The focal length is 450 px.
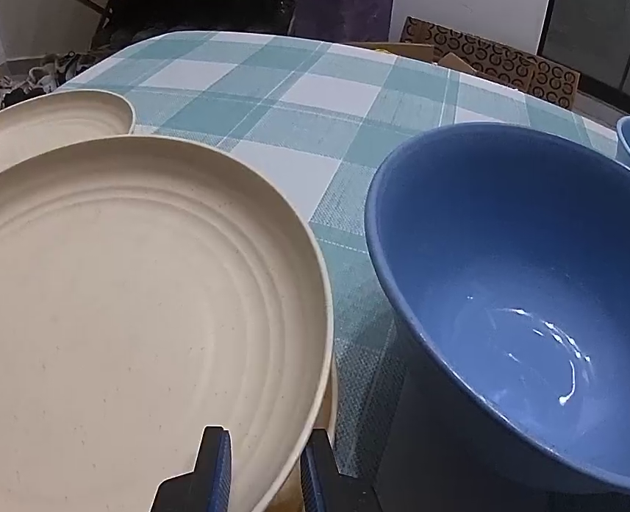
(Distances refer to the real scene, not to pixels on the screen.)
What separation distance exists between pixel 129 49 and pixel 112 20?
950mm

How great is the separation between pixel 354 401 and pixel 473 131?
130mm

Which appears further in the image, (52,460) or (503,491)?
(503,491)

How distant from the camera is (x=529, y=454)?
92 mm

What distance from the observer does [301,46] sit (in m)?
0.496

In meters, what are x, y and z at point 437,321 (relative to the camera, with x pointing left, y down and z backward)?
(-0.054, 0.027, -0.190)

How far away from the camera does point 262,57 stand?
1.521 ft

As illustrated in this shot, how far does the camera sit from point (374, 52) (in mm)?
496

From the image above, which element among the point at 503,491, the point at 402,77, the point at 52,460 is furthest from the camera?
the point at 402,77

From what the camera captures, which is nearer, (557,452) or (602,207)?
(557,452)

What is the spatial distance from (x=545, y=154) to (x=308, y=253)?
0.131 m

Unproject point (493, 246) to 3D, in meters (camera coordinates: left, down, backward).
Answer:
(-0.088, -0.007, -0.211)

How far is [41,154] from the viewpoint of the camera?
0.601 feet

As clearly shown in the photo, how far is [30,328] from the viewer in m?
0.158

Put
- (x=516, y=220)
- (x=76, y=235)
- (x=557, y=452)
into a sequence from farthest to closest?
(x=516, y=220)
(x=76, y=235)
(x=557, y=452)

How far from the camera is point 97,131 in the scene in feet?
1.055

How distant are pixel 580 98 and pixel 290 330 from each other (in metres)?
1.983

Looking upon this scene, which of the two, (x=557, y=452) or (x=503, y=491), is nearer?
(x=557, y=452)

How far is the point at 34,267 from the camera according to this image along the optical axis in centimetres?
17.3

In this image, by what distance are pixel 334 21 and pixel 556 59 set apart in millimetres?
1230

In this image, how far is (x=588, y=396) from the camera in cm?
17.6

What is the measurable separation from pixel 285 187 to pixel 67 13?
1.763 meters

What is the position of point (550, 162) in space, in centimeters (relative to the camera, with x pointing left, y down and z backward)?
(-11.5, -4.9, -19.6)
